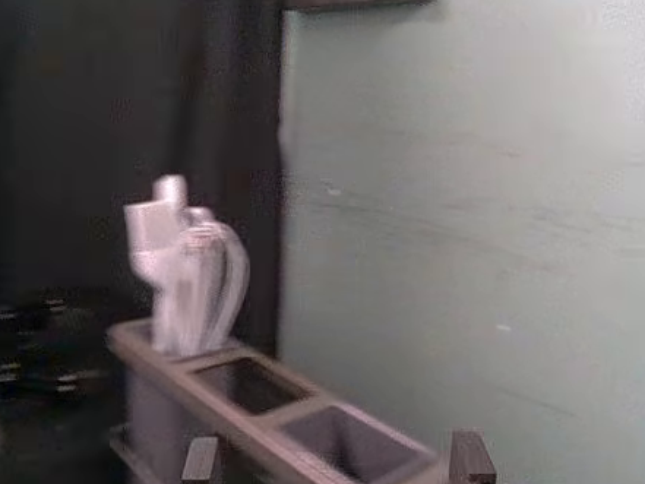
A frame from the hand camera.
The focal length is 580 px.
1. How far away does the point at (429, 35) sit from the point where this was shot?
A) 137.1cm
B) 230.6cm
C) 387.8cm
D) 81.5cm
D
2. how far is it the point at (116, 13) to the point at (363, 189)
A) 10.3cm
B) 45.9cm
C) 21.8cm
B
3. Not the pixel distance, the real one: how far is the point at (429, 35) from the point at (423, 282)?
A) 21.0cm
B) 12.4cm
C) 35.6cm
C
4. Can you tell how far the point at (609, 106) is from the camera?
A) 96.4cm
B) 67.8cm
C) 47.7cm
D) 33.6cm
B
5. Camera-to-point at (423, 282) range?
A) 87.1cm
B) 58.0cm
A
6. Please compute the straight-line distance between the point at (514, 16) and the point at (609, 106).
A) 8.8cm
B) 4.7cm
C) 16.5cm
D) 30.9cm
C
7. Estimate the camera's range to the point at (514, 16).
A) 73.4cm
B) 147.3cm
A
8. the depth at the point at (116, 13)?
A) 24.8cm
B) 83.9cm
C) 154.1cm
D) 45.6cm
B
